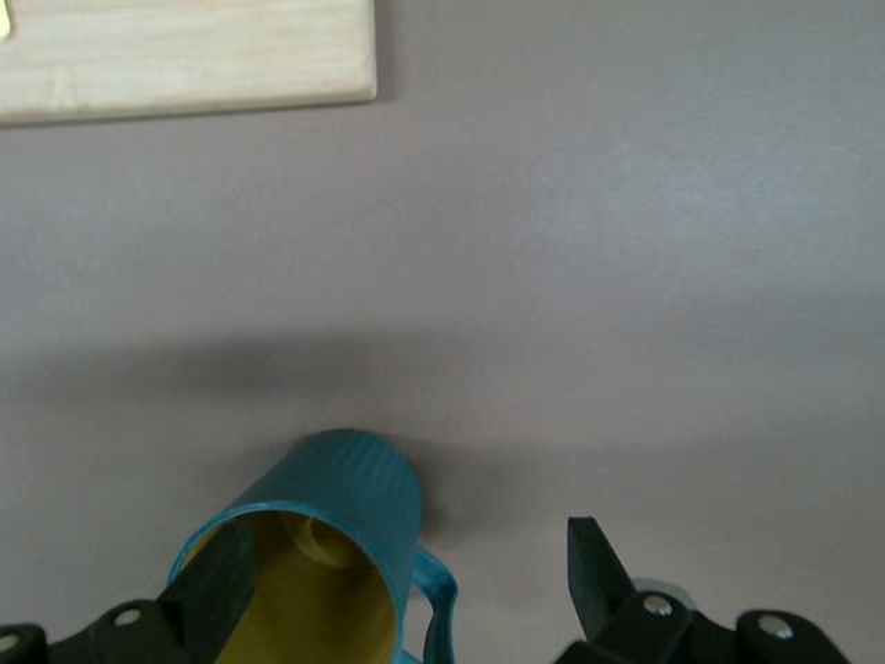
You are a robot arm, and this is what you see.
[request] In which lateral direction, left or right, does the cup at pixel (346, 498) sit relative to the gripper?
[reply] left
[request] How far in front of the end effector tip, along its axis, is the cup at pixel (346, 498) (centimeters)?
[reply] 2.6
